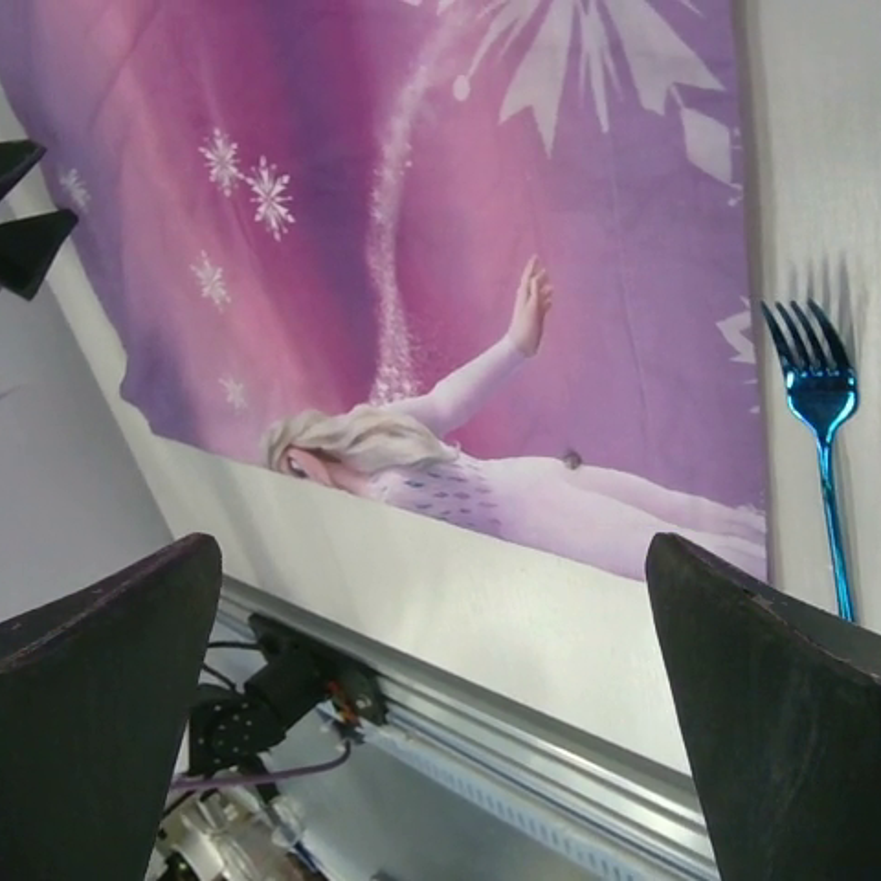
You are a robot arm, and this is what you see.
[request] With pixel columns counted from the left edge, is the centre column minus the slim blue utensil at column 810, row 349's column negative or positive?
[reply] Negative
[request] With the camera's leftward direction counted as positive, is the sideways correction the gripper needs to line up with the slim blue utensil at column 810, row 349 negative or positive?
[reply] Negative
[request] In the camera's view, shifting the gripper which way, left or right, would narrow the sideways gap to the glossy blue utensil handle at column 823, row 441?
[reply] Right
